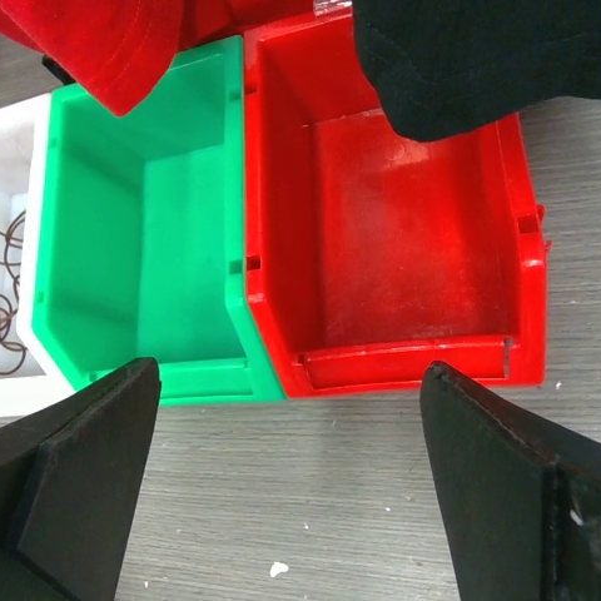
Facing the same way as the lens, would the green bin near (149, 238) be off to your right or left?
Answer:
left
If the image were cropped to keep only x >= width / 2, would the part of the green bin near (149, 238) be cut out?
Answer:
yes
